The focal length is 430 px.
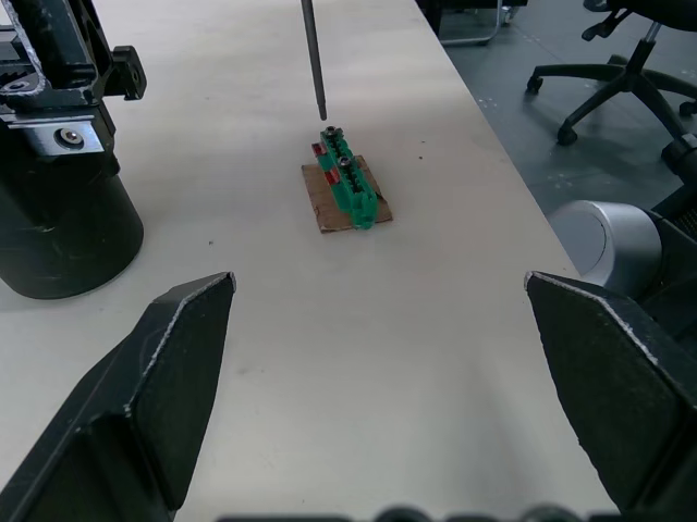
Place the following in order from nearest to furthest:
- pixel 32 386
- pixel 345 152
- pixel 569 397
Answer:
pixel 569 397, pixel 32 386, pixel 345 152

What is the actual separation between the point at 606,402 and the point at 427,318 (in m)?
0.070

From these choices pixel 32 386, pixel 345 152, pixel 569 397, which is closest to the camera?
pixel 569 397

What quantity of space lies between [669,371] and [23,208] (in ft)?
0.462

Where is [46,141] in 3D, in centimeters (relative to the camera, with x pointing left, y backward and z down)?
(7.3, -10.3, -2.9)

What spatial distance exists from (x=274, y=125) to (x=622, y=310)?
0.574 ft

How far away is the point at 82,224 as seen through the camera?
0.128 metres

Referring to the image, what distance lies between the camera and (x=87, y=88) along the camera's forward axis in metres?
0.099

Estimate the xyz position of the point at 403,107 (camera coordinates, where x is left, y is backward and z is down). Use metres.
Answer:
(-0.028, -0.219, -0.078)

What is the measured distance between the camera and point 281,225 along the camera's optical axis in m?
0.166

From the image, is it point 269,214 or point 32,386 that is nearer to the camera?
point 32,386

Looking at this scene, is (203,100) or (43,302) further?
(203,100)

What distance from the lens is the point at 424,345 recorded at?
13.3cm

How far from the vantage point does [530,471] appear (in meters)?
0.110

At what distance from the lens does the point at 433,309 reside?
14.2 centimetres

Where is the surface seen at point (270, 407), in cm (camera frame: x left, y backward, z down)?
(2.2, -11.9, 4.1)

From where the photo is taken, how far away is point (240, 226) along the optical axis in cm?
16.5

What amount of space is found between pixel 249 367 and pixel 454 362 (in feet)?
0.201

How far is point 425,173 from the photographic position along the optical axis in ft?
0.609

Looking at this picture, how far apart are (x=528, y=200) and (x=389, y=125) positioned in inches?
2.97

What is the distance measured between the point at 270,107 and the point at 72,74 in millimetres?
125

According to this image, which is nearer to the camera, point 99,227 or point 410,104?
point 99,227

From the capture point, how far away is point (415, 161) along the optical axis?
19.1 cm
